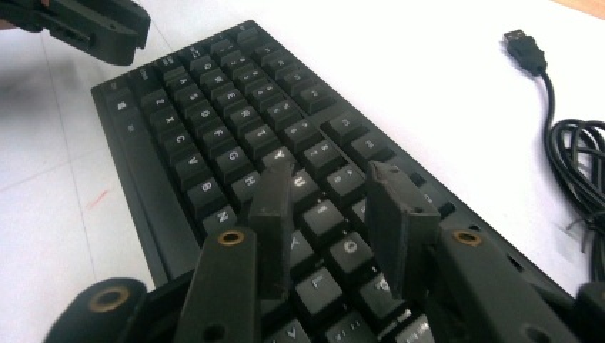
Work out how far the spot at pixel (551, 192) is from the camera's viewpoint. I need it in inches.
The estimated depth of the spot at pixel (551, 192) from the camera is 6.2 inches.
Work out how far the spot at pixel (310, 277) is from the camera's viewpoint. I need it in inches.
The estimated depth of the spot at pixel (310, 277) from the camera is 4.6 inches.
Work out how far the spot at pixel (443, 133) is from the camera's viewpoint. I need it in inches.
The estimated depth of the spot at pixel (443, 133) from the camera is 7.3 inches.
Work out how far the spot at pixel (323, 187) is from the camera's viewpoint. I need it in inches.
The estimated depth of the spot at pixel (323, 187) from the camera is 5.7 inches.
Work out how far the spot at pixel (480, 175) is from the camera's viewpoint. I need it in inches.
The estimated depth of the spot at pixel (480, 175) from the camera is 6.5 inches.
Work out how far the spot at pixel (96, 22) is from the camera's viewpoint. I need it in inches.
The estimated depth of the spot at pixel (96, 22) from the camera is 6.6 inches.
